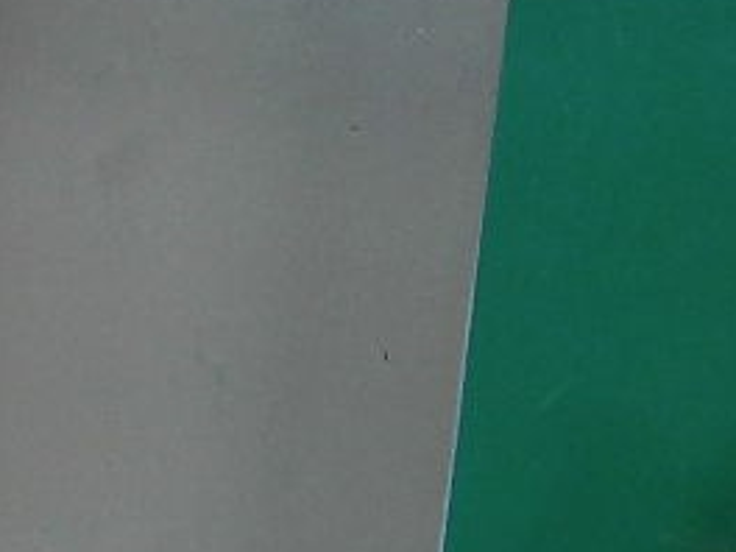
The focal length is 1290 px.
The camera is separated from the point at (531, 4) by 11.5 in.
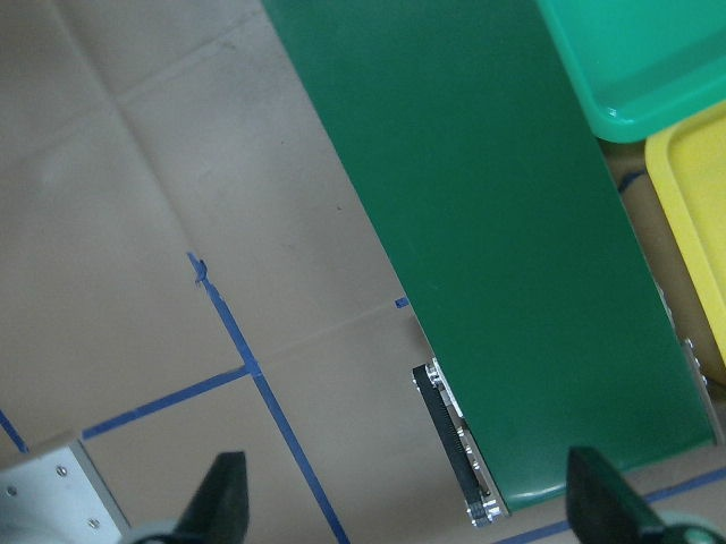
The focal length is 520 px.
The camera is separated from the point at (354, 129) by 13.0 in.
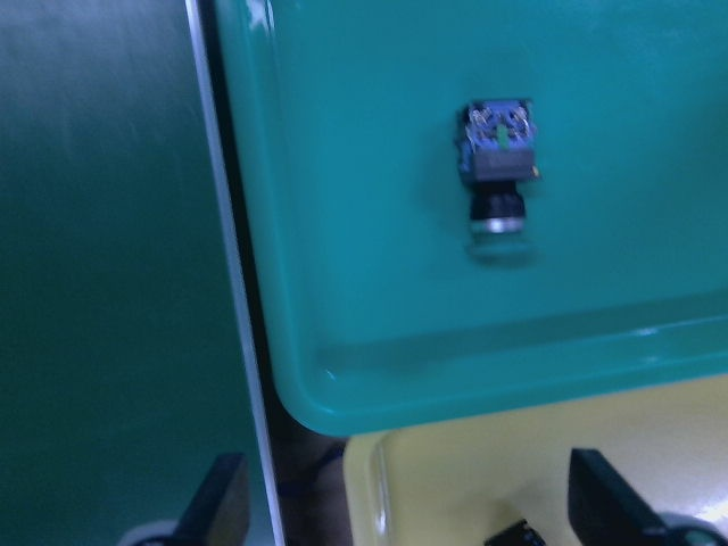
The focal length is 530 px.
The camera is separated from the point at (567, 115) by 11.6 in.
